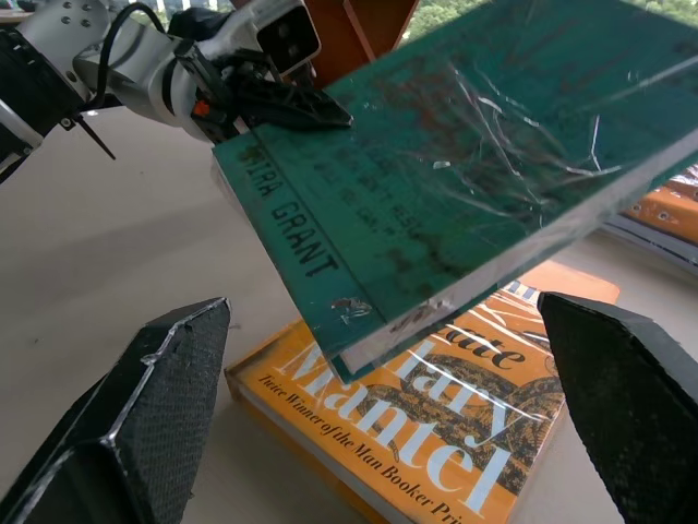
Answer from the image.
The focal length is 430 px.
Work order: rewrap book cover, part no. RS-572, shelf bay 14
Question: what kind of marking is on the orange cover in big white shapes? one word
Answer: Lettering

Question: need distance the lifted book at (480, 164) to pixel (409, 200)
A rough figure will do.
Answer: Around 38 mm.

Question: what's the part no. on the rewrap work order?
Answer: RS-572

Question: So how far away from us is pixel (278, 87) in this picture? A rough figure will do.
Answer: About 258 mm.

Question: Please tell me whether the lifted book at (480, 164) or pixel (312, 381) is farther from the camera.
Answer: It's pixel (312, 381).

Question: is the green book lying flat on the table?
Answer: No, it's tilted up in the other arm's gripper.

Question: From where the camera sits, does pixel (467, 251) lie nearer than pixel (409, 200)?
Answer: yes

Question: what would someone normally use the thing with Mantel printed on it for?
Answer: It's a book, so it's normally used for reading.

